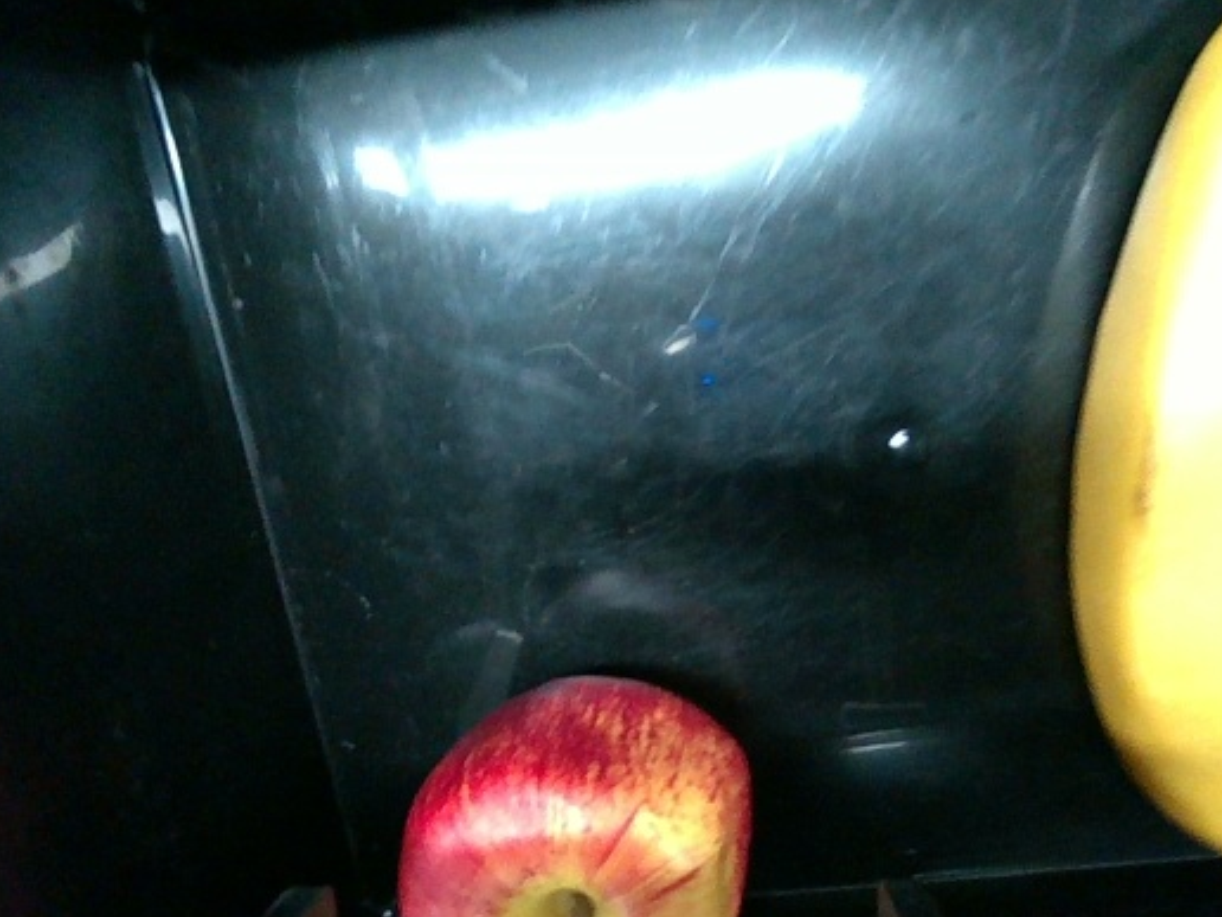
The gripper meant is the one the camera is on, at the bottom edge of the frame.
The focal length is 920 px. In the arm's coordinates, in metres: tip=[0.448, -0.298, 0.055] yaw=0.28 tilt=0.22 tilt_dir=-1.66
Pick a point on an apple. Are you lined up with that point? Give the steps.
Apple: at (576, 837)
Going straight down, the gripper lands at: (612, 904)
Error right in the picture ≈ -0.007 m
Error up in the picture ≈ 0.013 m
Picture right, in the arm's axes = (cos(yaw), sin(yaw)) = (cos(0.28), sin(0.28)) = (0.961, 0.276)
Picture up, in the arm's axes = (-sin(yaw), cos(yaw)) = (-0.276, 0.961)
Move = error right * picture right + error up * picture up = -0.007 * (0.961, 0.276) + 0.013 * (-0.276, 0.961) = (-0.010, 0.011) m
New position = tip + move = (0.448, -0.298) + (-0.010, 0.011) = (0.438, -0.287) m
Distance to move = sqrt((-0.010)^2 + 0.011^2) = 0.015 m
Lined up (within 0.02 m)? 0.015 < 0.02, so yes
